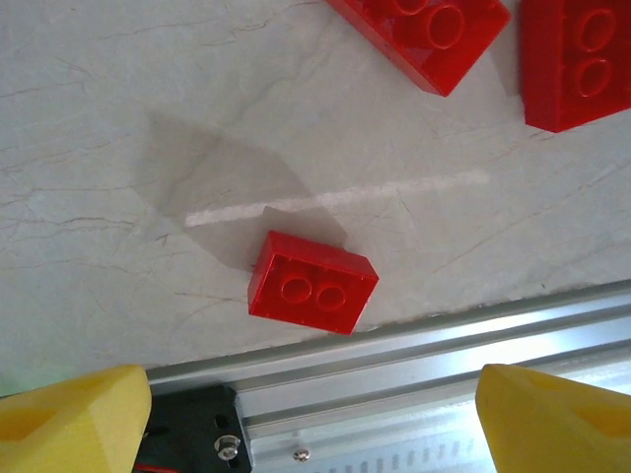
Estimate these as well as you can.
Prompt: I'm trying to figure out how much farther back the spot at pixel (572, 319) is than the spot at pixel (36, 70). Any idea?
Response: ~10.1 centimetres

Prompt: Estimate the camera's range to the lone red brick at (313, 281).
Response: ~16.2 centimetres

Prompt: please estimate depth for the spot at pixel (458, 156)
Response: ~16.9 centimetres

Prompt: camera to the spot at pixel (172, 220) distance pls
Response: ~16.1 centimetres

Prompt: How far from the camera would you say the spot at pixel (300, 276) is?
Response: ~15.8 centimetres

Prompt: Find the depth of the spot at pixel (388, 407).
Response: ~23.5 centimetres

